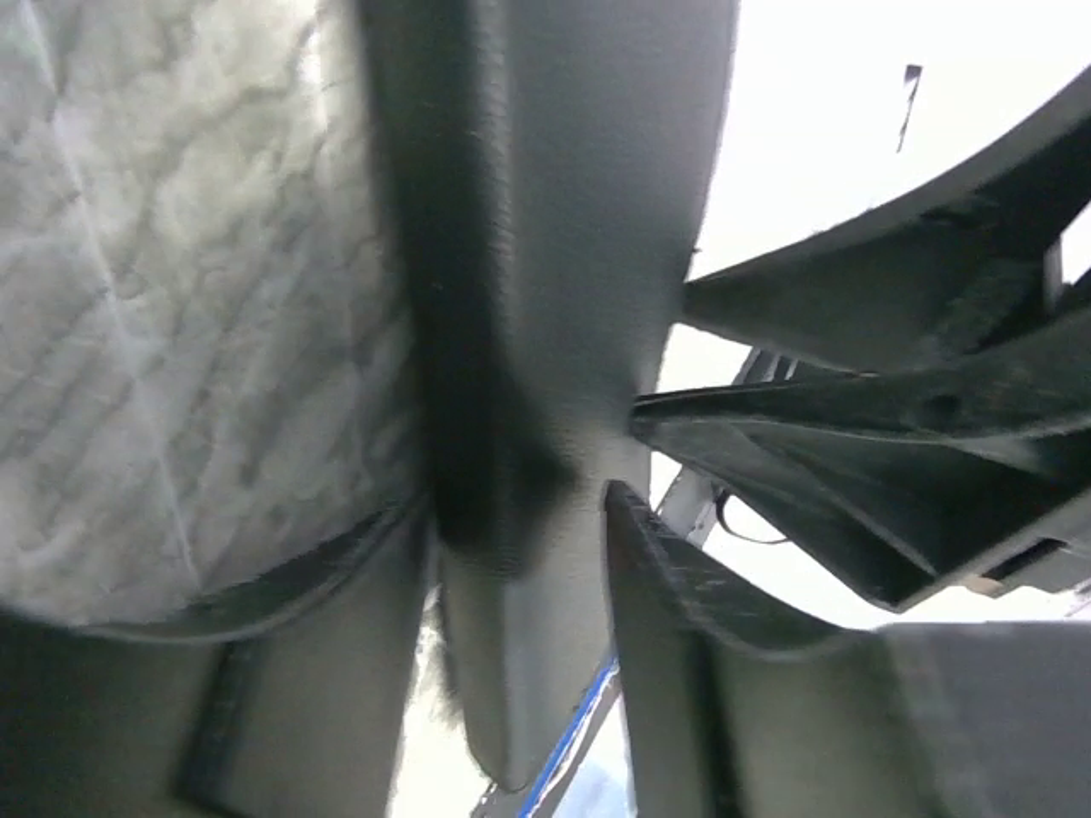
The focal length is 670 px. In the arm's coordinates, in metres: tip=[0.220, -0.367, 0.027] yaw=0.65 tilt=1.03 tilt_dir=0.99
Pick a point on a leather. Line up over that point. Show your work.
Leather: at (551, 128)
Going straight down, the gripper lands at: (516, 492)
Gap right in the image ≈ 0.010 m
Gap up in the image ≈ 0.075 m
Image right, in the arm's axes = (cos(yaw), sin(yaw)) = (cos(0.65), sin(0.65)) = (0.796, 0.605)
Image up, in the arm's axes = (-sin(yaw), cos(yaw)) = (-0.605, 0.796)
Move = gap right × image right + gap up × image up = 0.010 × (0.796, 0.605) + 0.075 × (-0.605, 0.796) = (-0.037, 0.066) m
New position = tip + move = (0.220, -0.367) + (-0.037, 0.066) = (0.183, -0.301) m
Length of the move = √((-0.037)² + 0.066²) = 0.076 m
Lined up to begin with (within 0.02 m)? 0.076 ≥ 0.02, so no
